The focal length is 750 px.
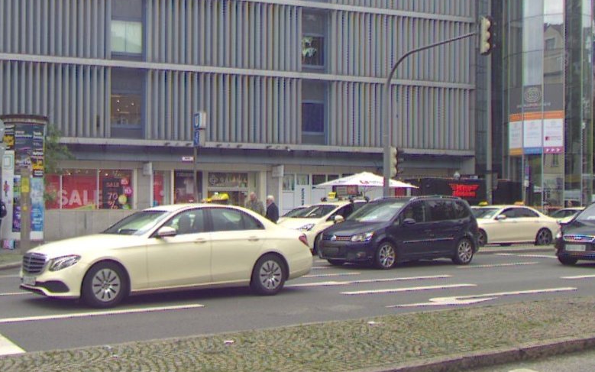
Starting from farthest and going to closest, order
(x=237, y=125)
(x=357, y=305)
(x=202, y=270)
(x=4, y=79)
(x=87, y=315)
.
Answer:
(x=237, y=125) > (x=4, y=79) > (x=202, y=270) > (x=357, y=305) > (x=87, y=315)

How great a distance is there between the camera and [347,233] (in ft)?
59.3

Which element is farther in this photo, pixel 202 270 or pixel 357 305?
pixel 202 270

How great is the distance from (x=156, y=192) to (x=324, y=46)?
13.0 metres

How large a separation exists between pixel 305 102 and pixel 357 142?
3849mm

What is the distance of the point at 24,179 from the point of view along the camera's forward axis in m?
19.4

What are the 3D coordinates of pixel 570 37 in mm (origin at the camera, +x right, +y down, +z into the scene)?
(3523, -1906, 10945)

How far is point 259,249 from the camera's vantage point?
12.1 meters

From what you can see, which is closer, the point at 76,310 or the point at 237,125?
the point at 76,310

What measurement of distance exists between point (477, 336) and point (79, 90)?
1331 inches

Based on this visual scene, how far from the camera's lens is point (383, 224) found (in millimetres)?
18096

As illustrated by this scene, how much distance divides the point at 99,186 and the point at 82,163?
2.22 meters

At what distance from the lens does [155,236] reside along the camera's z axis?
11.0 metres

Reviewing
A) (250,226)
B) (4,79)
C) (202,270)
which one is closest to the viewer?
(202,270)

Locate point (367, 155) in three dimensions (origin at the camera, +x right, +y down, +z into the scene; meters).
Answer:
(3.95, -1.77, 47.06)

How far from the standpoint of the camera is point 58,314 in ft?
29.8

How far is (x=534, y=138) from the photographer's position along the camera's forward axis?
45999mm

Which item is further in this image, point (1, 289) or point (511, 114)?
point (511, 114)

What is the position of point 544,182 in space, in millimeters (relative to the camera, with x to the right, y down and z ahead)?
(13520, -190, 45897)

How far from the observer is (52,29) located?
123 ft

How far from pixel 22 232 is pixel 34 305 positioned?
10249 mm

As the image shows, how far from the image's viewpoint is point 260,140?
1676 inches

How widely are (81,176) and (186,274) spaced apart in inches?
1233
